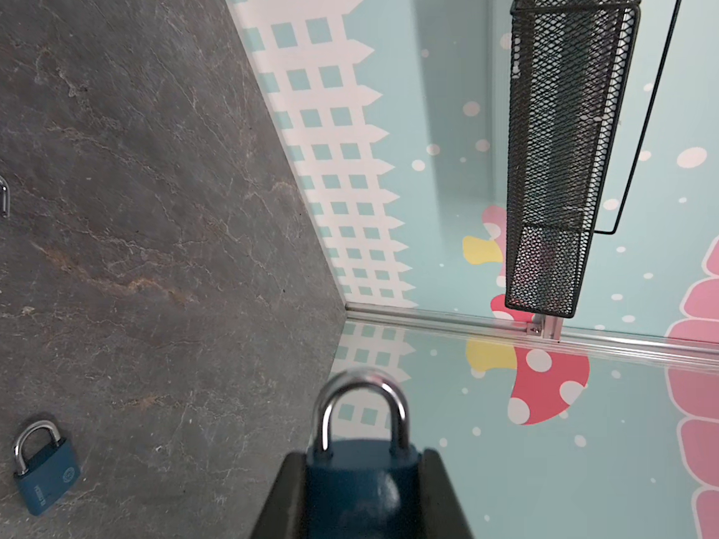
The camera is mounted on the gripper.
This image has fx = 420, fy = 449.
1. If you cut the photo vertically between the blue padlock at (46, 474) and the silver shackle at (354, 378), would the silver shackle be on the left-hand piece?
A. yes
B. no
B
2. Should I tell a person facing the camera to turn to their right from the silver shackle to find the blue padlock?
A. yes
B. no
A
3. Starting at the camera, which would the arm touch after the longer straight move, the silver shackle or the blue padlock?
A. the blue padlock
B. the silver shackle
A
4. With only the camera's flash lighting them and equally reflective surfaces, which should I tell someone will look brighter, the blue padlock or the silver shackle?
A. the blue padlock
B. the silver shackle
B
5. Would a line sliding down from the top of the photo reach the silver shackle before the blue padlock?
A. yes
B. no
A
